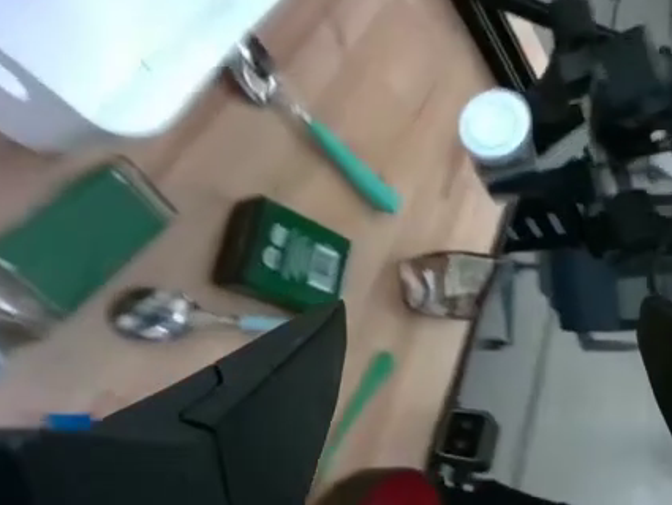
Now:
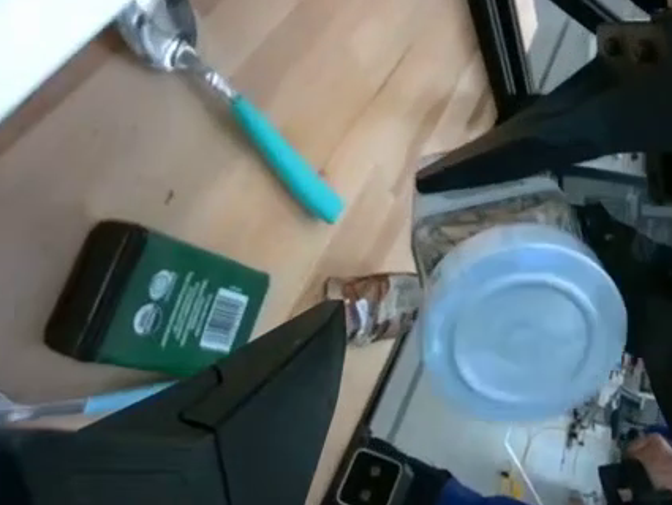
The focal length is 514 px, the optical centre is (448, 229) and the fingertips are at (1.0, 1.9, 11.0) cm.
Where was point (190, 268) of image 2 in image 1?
[295, 226]
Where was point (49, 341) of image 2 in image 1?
[215, 277]
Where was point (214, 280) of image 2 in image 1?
[312, 238]
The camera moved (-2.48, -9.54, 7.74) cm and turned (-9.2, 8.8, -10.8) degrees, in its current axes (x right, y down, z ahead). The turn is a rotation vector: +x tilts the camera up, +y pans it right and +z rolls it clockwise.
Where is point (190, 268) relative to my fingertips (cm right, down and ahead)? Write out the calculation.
In image 1: (295, 226)
Lens distortion: small
Corrected for the turn = (295, 226) rotated by (9.2, -8.8, 10.8) degrees = (212, 101)
Disparity in y = 101 - 268 = -167 px
Pixels from centre = 101 - 229 = -128 px
Depth = (focal length × move down - pixels from centre × move ahead) / disparity = (514 × (-9.54) - (-128) × 7.74) / (-167) = (-4903.56 - (-990.72)) / (-167) = -3912.84 / (-167) = 23.4 cm
Right of the camera ≈ -11.9 cm
Down from the camera ≈ 1.8 cm
From the fingertips = (right, down, depth) - fingertips = (-11.9, 1.8, 23.4) - (1.0, 1.9, 11.0) = (-12.9, -0.1, 12.4) cm
Between the fingers? no
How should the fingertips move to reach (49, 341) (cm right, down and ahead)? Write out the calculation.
In image 1: (215, 277)
Lens distortion: small
Corrected for the turn = (215, 277) rotated by (9.2, -8.8, 10.8) degrees = (113, 139)
Disparity in y = 139 - 341 = -202 px
Pixels from centre = 139 - 229 = -90 px
Depth = (focal length × move down - pixels from centre × move ahead) / disparity = (514 × (-9.54) - (-90) × 7.74) / (-202) = (-4903.56 - (-696.6)) / (-202) = -4206.96 / (-202) = 20.8 cm
Right of the camera ≈ -16.4 cm
Down from the camera ≈ 4.6 cm
From the fingertips = (right, down, depth) - fingertips = (-16.4, 4.6, 20.8) - (1.0, 1.9, 11.0) = (-17.4, 2.7, 9.8) cm
Between the fingers? no
